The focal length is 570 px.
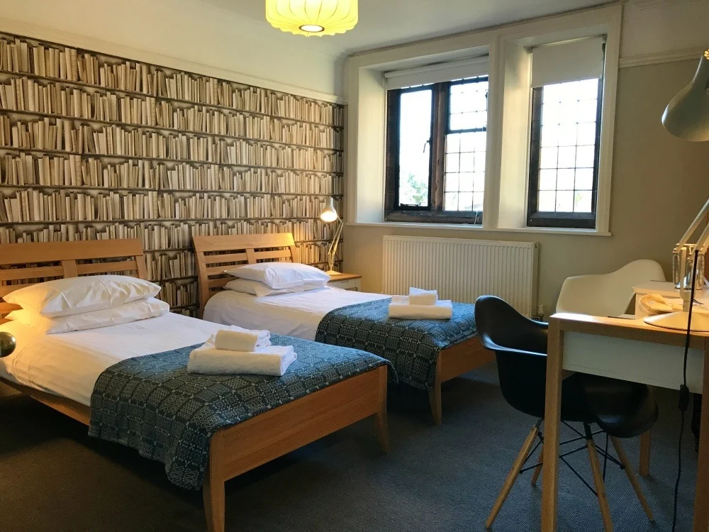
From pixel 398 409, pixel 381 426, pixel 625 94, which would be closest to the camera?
pixel 381 426

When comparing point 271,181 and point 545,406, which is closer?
point 545,406

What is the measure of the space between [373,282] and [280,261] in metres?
1.06

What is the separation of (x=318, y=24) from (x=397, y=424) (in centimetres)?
215

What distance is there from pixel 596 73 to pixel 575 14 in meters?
0.47

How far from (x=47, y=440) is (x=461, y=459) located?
6.97 feet

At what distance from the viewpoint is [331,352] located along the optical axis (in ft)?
9.27

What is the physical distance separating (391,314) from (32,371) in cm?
199

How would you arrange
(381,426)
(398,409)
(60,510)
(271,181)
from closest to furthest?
(60,510), (381,426), (398,409), (271,181)

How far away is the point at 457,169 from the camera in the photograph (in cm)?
539

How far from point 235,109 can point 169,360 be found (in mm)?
2674

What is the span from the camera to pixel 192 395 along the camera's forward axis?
220 cm

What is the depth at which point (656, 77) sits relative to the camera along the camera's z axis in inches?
159

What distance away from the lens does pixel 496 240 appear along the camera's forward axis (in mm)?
4836

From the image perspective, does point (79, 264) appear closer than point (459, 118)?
Yes

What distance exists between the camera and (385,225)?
5500mm

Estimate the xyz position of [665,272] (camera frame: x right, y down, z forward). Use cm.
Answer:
(222, 4, 408)

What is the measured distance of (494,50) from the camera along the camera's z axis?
4.69 metres

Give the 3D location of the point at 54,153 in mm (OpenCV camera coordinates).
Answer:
(-1907, -715, 3639)

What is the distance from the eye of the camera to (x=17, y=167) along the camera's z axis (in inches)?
137

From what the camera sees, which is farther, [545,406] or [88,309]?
[88,309]

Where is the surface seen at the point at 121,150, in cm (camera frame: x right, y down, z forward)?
(-161, -80, 396)

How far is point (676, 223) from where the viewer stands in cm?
403
